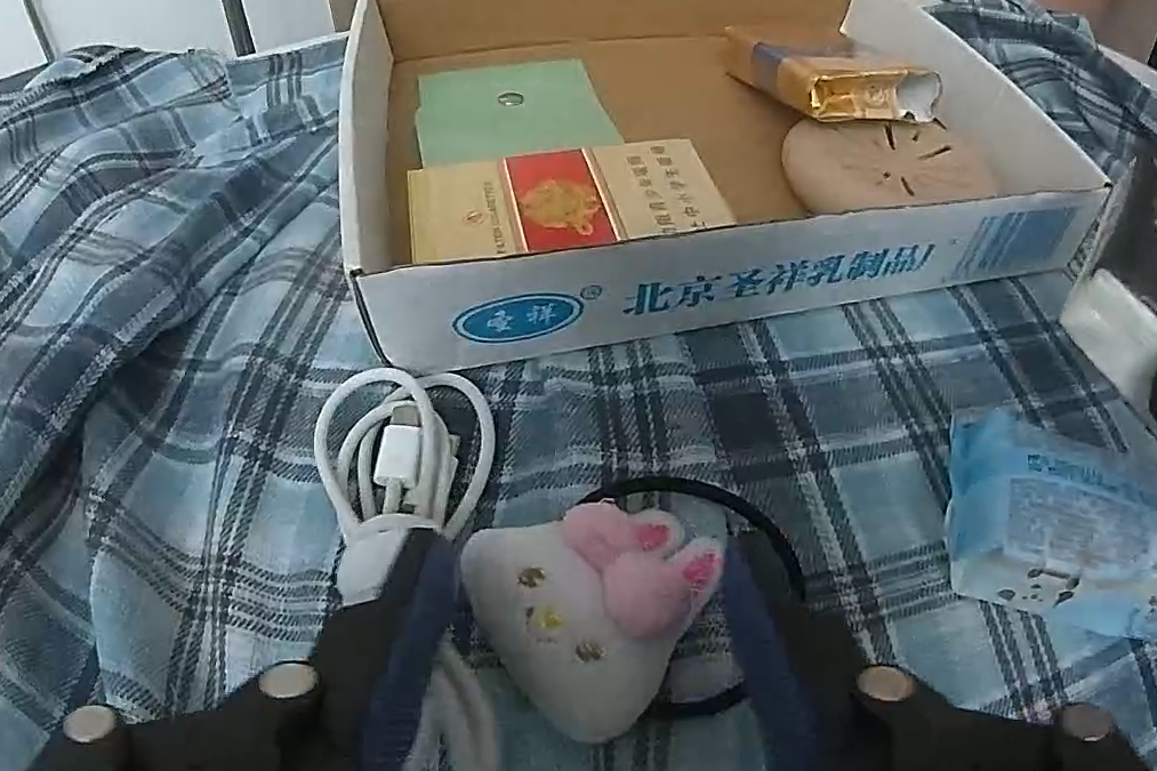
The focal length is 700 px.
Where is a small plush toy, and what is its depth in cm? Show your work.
Location: (585, 603)
Edge pixels: (470, 540), (671, 654)
Size in the image = sqrt((671 - 470)^2 + (654 - 540)^2) = 231 px
Physical size ≈ 4.2 cm
Distance from the camera = focal length * physical size / size in the image = 700 * 4.2 / 231 = 12.7 cm
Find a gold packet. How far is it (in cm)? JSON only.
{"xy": [826, 78], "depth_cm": 21.7}
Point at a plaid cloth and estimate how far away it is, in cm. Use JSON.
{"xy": [32, 490], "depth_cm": 13.6}
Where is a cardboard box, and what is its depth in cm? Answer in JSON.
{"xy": [648, 25], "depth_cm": 29.7}
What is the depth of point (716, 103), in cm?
26.6
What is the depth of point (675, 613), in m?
0.12
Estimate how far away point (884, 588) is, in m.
0.14
